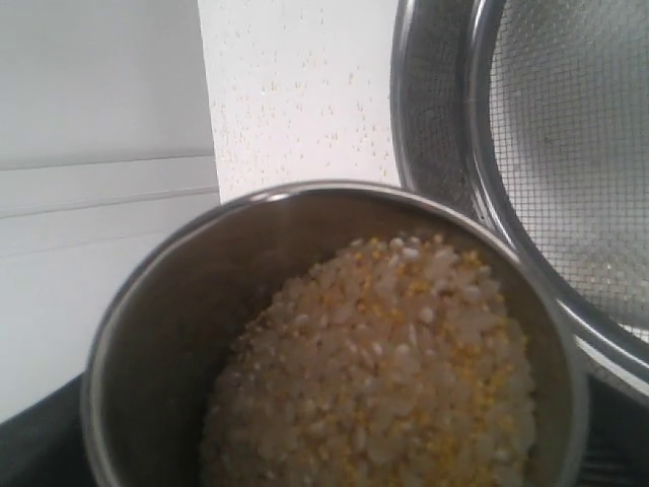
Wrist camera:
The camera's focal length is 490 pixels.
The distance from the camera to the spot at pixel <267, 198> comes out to nine centimetres.
